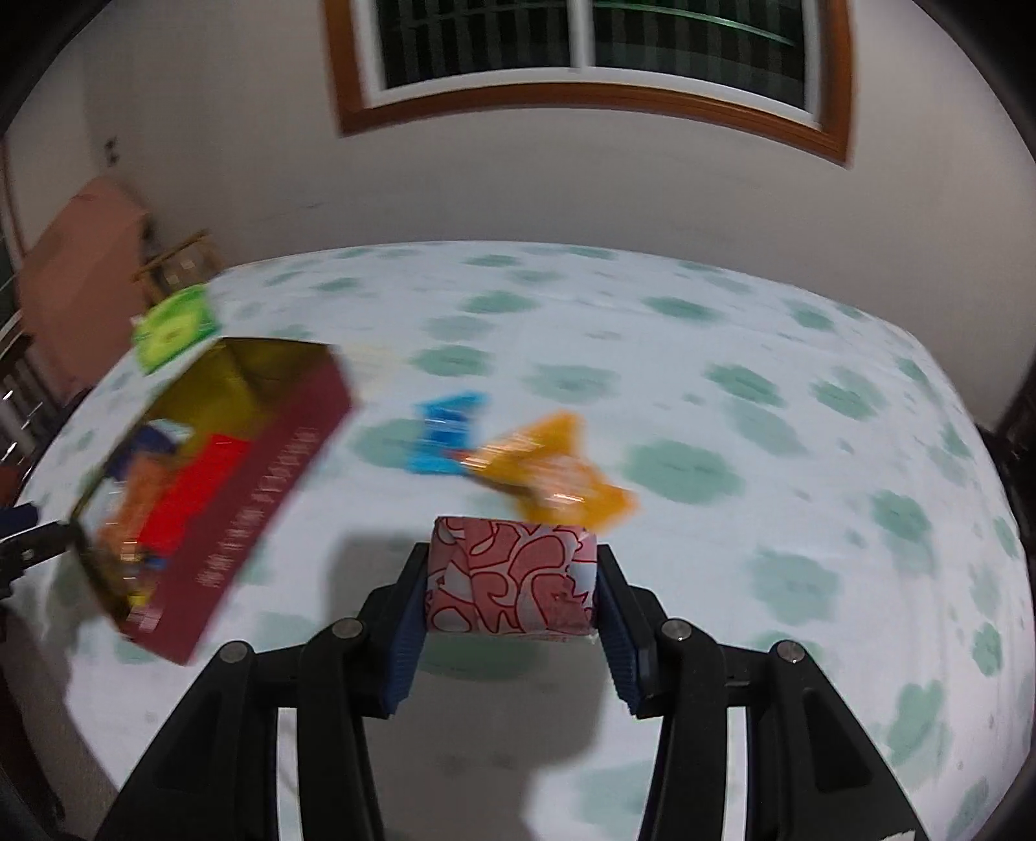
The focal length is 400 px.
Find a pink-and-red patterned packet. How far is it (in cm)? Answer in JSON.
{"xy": [498, 576], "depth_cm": 10.0}
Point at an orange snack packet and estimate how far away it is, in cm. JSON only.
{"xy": [537, 462], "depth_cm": 19.3}
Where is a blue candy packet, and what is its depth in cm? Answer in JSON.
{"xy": [444, 442], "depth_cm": 22.4}
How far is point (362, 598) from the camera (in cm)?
18.3
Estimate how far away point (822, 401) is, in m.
0.257
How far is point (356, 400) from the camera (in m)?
0.285
